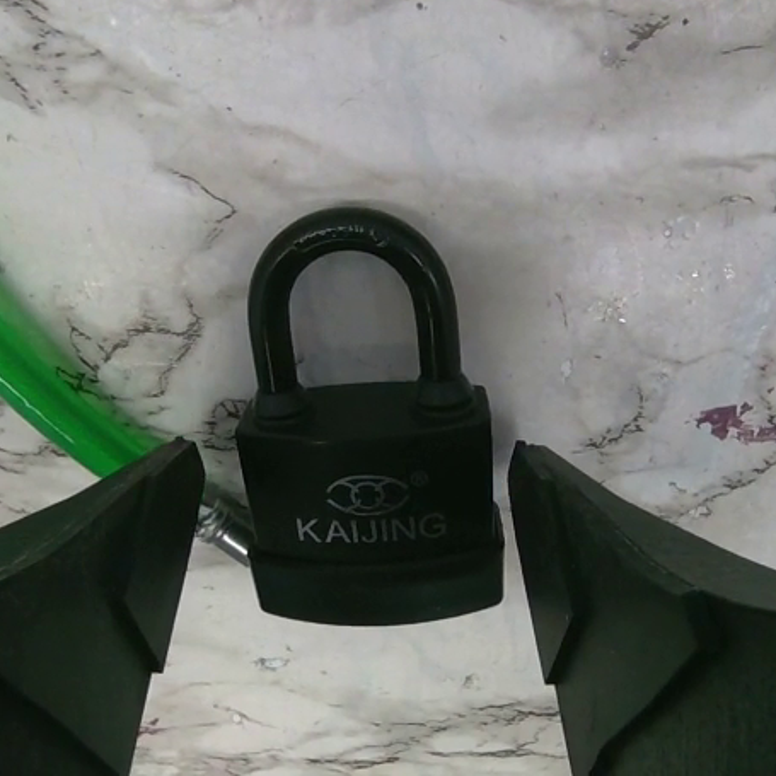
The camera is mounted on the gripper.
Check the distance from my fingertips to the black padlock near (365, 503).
The fingertips are 0.015 m from the black padlock near (365, 503).
